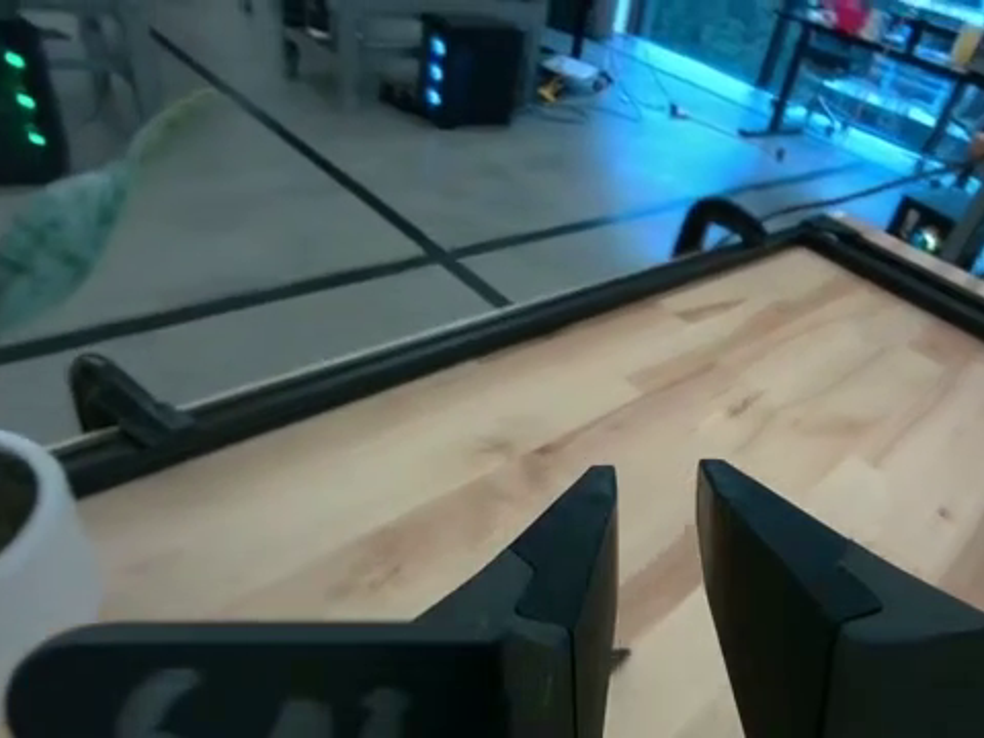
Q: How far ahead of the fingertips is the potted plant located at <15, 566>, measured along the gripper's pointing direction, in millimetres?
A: I'd say 86mm.
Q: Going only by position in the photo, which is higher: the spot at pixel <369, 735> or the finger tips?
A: In the photo, the finger tips appear higher than the spot at pixel <369, 735>.
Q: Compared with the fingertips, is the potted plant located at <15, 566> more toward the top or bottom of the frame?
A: The potted plant located at <15, 566> is closer to the bottom edge than the fingertips.
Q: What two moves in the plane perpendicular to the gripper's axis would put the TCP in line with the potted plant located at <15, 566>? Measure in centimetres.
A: You'd move 20.2cm left and 7.8cm down.
